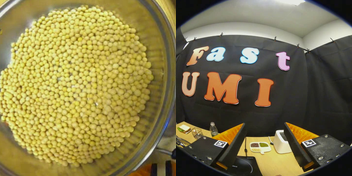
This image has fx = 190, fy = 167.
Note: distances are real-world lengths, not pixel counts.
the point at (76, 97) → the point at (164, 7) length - 0.188 m.
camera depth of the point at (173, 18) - 0.217 m.
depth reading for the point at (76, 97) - 0.216 m.
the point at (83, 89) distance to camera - 0.215 m.
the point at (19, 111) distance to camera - 0.231 m.
